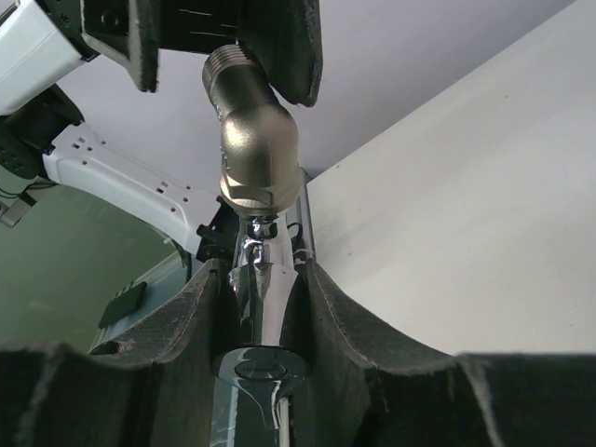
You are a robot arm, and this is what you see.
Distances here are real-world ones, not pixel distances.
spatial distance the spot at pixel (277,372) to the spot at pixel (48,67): 13.0 in
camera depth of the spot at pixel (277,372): 4.6 in
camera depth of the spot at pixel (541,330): 12.2 in
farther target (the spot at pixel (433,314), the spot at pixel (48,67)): the spot at pixel (433,314)
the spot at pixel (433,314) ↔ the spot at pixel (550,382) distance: 14.3 in
